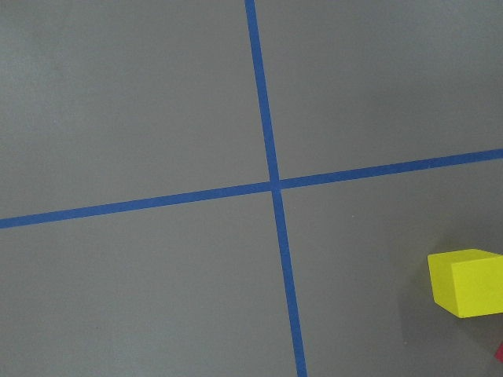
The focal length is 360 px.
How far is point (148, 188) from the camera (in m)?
0.385
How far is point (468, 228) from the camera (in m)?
0.374
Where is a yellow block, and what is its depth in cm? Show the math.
Pixel: (467, 276)
Opposite edges: (464, 249), (473, 316)
Size in the image = sqrt((473 - 464)^2 + (316 - 249)^2) = 68 px
Actual size: about 6.5 cm
Depth = focal length * actual size / size in the image = 360 * 6.5 / 68 = 34.4 cm
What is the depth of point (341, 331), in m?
0.376
